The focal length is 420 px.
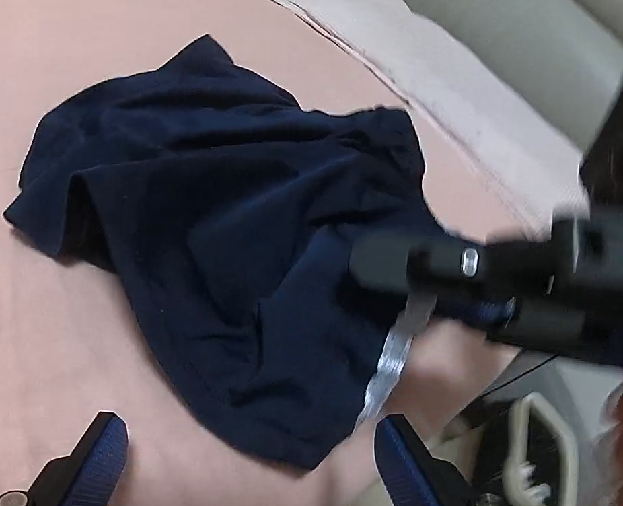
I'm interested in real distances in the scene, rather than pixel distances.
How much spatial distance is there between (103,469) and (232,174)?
0.479 feet

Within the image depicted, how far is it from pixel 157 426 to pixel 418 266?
12.1 cm

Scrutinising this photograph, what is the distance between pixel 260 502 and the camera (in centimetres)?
14.5

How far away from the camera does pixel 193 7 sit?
18.70 inches

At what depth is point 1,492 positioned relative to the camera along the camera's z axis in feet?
0.30

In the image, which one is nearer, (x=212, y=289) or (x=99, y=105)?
(x=212, y=289)

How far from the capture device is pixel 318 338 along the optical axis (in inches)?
7.51

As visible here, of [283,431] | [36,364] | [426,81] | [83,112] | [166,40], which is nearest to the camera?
[36,364]

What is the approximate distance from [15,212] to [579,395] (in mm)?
1000

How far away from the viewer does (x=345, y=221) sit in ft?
0.81

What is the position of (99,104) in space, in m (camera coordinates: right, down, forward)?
(-0.127, -0.097, 0.226)

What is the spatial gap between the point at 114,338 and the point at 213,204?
7.7 cm

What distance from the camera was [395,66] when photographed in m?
0.66

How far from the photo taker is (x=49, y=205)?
156mm

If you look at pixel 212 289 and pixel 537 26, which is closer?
pixel 212 289

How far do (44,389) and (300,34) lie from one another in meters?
0.61

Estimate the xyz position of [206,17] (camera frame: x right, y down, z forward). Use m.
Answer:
(-0.121, -0.310, 0.469)

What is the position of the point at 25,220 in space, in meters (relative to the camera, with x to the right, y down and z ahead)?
(-0.124, -0.018, 0.153)

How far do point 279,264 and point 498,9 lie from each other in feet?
3.44

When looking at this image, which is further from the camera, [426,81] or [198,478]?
[426,81]

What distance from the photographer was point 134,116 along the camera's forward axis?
0.750 feet

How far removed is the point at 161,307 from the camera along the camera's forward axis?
16.3cm

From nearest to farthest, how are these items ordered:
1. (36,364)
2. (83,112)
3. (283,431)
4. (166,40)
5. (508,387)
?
1. (36,364)
2. (283,431)
3. (83,112)
4. (166,40)
5. (508,387)
